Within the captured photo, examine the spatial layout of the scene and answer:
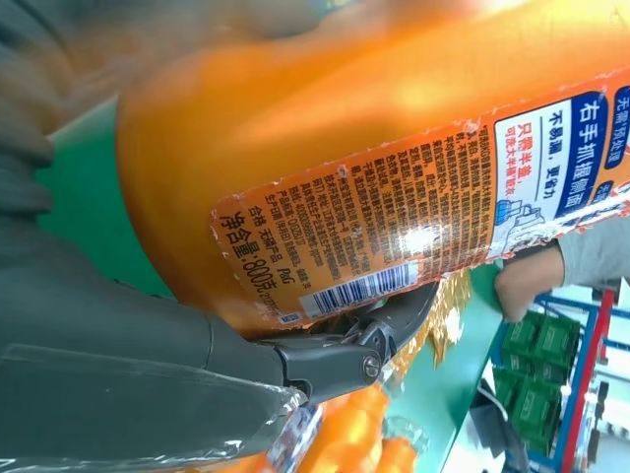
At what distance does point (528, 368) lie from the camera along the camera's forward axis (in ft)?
8.41

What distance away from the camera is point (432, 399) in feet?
2.15

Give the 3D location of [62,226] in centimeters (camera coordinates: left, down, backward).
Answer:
(13.2, -0.5, -22.9)

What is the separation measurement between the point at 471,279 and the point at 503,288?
0.14m

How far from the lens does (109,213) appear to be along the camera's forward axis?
0.25 metres

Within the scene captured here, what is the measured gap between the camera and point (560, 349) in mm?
2489

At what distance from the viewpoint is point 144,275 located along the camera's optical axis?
0.27 meters

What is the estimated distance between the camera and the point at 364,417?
0.39 m

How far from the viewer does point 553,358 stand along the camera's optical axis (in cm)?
247.4

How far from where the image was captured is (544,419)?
7.444ft

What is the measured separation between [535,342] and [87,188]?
9.413 ft

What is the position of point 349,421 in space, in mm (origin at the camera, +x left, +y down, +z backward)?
(-33, 170, -385)

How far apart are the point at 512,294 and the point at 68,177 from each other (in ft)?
2.62
